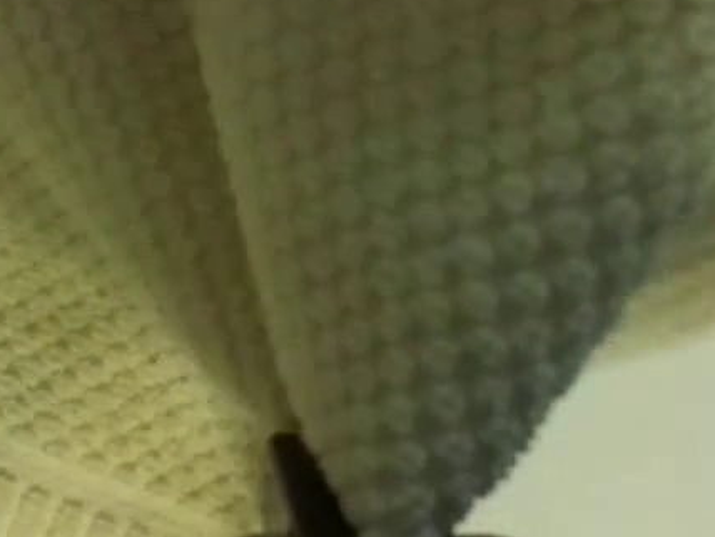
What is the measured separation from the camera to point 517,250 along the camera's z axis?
14.8 centimetres

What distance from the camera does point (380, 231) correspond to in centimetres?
14.8

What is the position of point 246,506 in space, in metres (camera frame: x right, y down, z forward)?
(-0.016, 0.035, 0.179)

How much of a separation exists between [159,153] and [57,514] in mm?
60

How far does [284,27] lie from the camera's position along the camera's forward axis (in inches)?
6.05

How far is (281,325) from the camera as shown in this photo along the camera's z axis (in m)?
0.152

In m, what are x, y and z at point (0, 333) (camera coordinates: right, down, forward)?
(-0.053, 0.010, 0.178)

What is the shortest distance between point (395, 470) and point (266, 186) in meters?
0.038

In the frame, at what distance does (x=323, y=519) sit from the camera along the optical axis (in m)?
0.141

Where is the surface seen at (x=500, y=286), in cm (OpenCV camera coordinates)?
(1.6, 0.2, 14.7)

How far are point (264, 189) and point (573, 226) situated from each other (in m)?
0.036

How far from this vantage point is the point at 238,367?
0.164 meters

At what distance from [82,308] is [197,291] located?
0.022m

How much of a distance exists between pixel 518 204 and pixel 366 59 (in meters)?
0.025

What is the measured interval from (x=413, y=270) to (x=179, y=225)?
3.6 cm

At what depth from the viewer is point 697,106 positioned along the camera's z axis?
6.03 inches

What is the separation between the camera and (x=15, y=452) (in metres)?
0.181

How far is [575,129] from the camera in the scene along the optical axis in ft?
0.491
